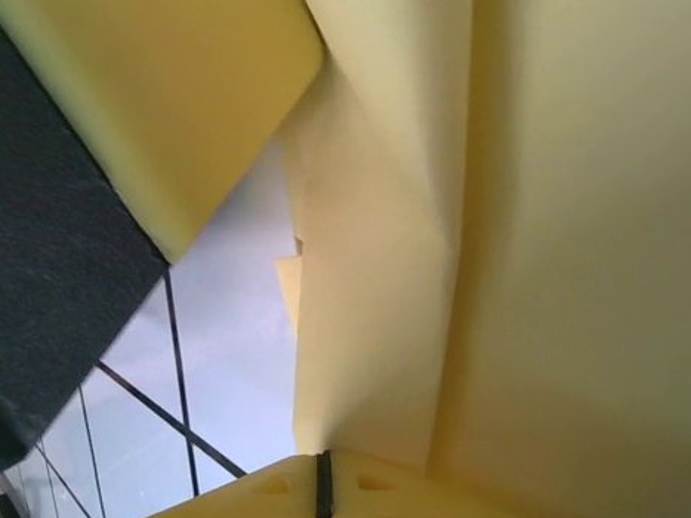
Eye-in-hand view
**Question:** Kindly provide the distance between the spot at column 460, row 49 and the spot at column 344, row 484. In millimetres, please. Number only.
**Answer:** 58

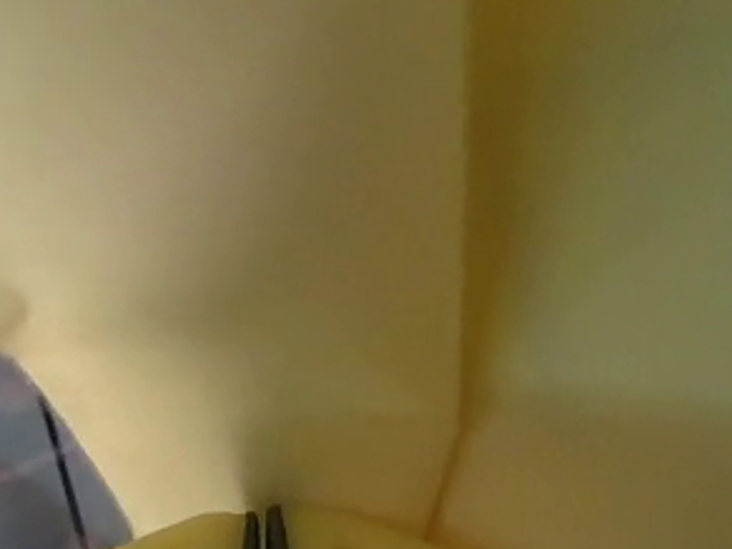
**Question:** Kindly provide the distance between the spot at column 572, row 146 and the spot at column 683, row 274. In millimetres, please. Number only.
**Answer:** 11

